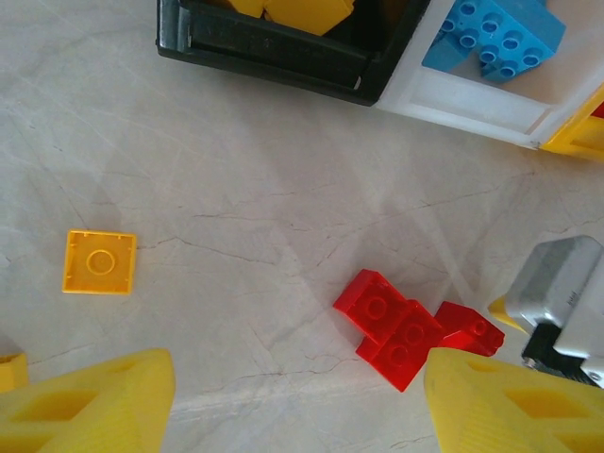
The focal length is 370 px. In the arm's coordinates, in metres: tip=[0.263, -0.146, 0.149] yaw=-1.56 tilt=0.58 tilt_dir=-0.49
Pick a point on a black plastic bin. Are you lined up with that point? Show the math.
Black plastic bin: pixel (349, 63)
Where the gripper would land: (231, 298)
Error right in the image ~ 0.055 m
Error up in the image ~ 0.125 m
Image right, in the arm's axes = (cos(yaw), sin(yaw)) = (cos(-1.56), sin(-1.56)) = (0.011, -1.000)
Image up, in the arm's axes = (-sin(yaw), cos(yaw)) = (1.000, 0.011)
Move = error right * image right + error up * image up = 0.055 * (0.011, -1.000) + 0.125 * (1.000, 0.011) = (0.126, -0.054) m
Goal = tip + move = (0.263, -0.146) + (0.126, -0.054) = (0.389, -0.200) m
Distance to move = sqrt(0.126**2 + (-0.054)**2) = 0.137 m
Lined up (within 0.02 m)? 0.137 >= 0.02, so no
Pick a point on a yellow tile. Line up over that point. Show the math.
Yellow tile: pixel (99, 257)
Where the gripper would land: (231, 298)
Error right in the image ~ -0.069 m
Error up in the image ~ 0.026 m
Image right, in the arm's axes = (cos(yaw), sin(yaw)) = (cos(-1.56), sin(-1.56)) = (0.011, -1.000)
Image up, in the arm's axes = (-sin(yaw), cos(yaw)) = (1.000, 0.011)
Move = error right * image right + error up * image up = -0.069 * (0.011, -1.000) + 0.026 * (1.000, 0.011) = (0.025, 0.069) m
Goal = tip + move = (0.263, -0.146) + (0.025, 0.069) = (0.288, -0.077) m
Distance to move = sqrt(0.025**2 + 0.069**2) = 0.073 m
Already lined up (within 0.02 m)? 0.073 >= 0.02, so no
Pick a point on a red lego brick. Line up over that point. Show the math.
Red lego brick: pixel (370, 301)
Where the gripper would land: (231, 298)
Error right in the image ~ 0.078 m
Error up in the image ~ -0.003 m
Image right, in the arm's axes = (cos(yaw), sin(yaw)) = (cos(-1.56), sin(-1.56)) = (0.011, -1.000)
Image up, in the arm's axes = (-sin(yaw), cos(yaw)) = (1.000, 0.011)
Move = error right * image right + error up * image up = 0.078 * (0.011, -1.000) + (-0.003) * (1.000, 0.011) = (-0.002, -0.078) m
Goal = tip + move = (0.263, -0.146) + (-0.002, -0.078) = (0.261, -0.224) m
Distance to move = sqrt((-0.002)**2 + (-0.078)**2) = 0.078 m
Already lined up (within 0.02 m)? 0.078 >= 0.02, so no
